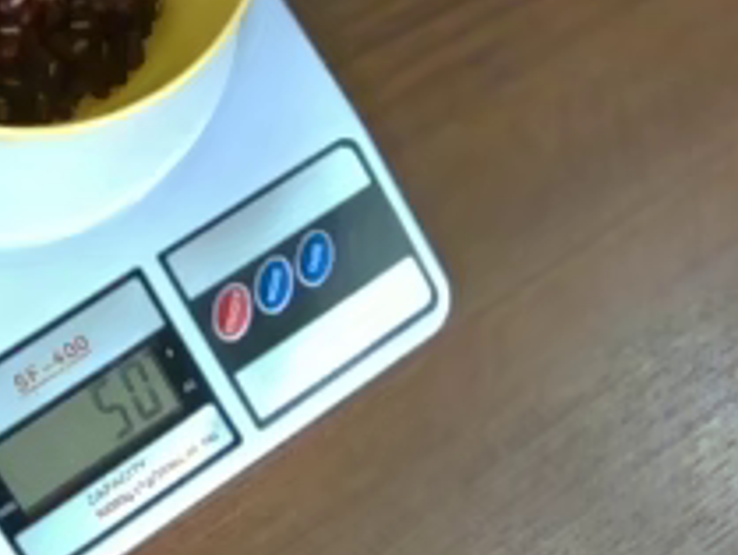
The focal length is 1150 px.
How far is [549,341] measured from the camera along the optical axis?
37.7 centimetres

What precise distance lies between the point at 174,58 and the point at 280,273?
72 mm

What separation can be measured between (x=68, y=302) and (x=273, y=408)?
6.5 centimetres

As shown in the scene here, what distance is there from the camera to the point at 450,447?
1.169ft

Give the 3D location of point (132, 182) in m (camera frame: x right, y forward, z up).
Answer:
(-0.061, 0.293, 0.025)

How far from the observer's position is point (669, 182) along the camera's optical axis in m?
0.405

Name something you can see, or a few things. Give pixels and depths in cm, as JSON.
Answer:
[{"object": "white scale", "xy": [213, 397], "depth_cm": 31.1}]

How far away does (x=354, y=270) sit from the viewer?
1.090 ft

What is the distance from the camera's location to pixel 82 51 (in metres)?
0.282

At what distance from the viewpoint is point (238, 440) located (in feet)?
1.027

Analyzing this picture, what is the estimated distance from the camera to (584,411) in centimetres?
37.7

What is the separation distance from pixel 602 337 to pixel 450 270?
55 millimetres

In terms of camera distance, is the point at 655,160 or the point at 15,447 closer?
the point at 15,447

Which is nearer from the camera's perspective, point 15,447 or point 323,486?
point 15,447

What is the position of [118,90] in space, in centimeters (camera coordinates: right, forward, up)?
(-6.3, 28.5, 4.7)

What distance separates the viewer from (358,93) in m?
0.365

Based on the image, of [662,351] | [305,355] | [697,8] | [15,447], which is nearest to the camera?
[15,447]
